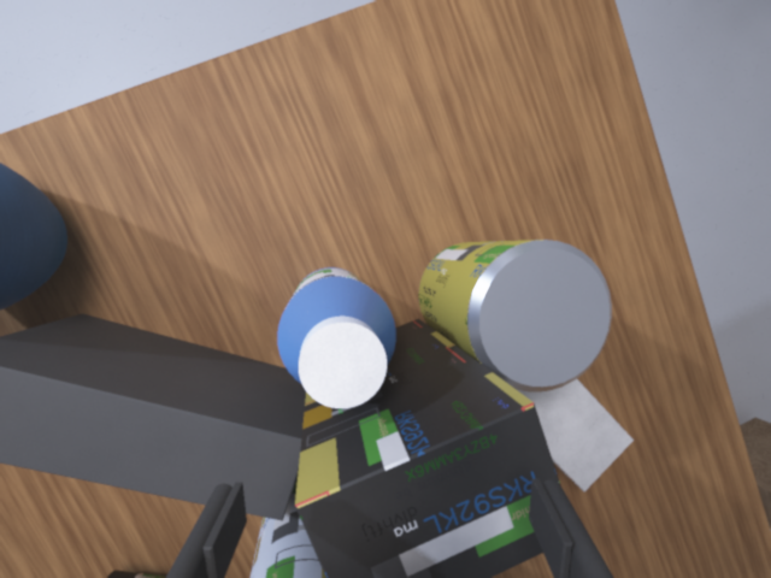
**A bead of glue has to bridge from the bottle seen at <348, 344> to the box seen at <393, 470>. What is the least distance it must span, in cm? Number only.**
0.4

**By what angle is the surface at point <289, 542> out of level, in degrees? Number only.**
90

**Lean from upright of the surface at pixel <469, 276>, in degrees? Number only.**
0

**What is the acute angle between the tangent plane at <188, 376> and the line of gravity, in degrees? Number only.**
0

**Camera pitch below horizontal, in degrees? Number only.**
80

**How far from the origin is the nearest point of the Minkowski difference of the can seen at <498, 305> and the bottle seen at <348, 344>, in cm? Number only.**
3.4

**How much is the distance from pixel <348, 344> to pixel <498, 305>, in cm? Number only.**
8.3

